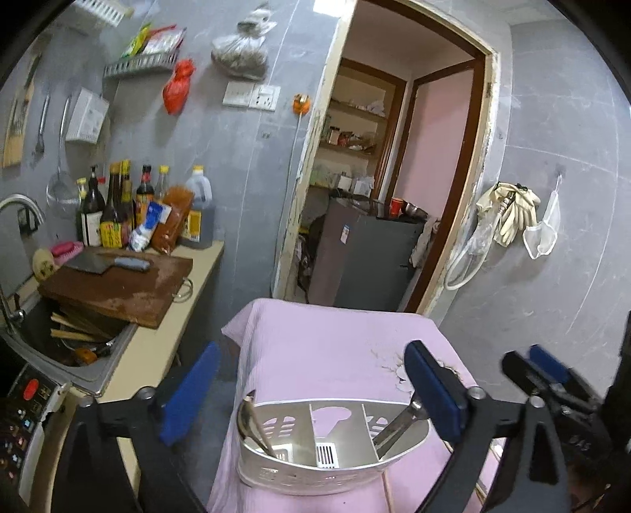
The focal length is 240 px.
Q1. Is the point at (105, 322) located more distant from the camera compared to the white caddy at (316, 469)?
A1. yes

Q2. In this picture, how far from the camera is the point at (443, 178)?
A2. roughly 1248 mm

Q3. Find the pink table. Give the pixel, then the depth in millimetres.
A3. (316, 346), 453 mm

